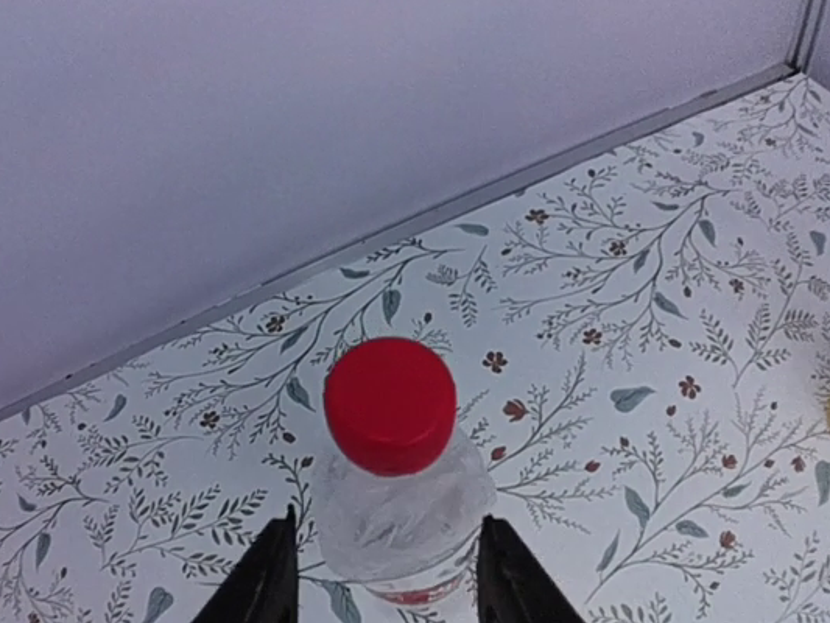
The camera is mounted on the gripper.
gripper opening for the red cap (m): 0.03
